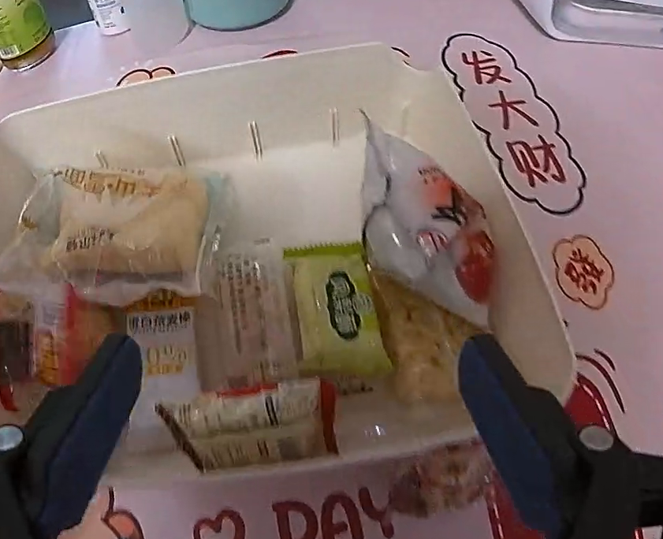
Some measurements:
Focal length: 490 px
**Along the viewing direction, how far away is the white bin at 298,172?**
Approximately 35 centimeters.

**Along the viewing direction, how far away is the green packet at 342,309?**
Approximately 24 centimeters.

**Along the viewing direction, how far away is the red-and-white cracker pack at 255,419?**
Approximately 21 centimeters.

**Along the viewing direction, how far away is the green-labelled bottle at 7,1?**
Approximately 35 centimeters.

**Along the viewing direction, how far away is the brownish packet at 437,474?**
Approximately 21 centimeters.

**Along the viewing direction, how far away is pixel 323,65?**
Approximately 29 centimeters.

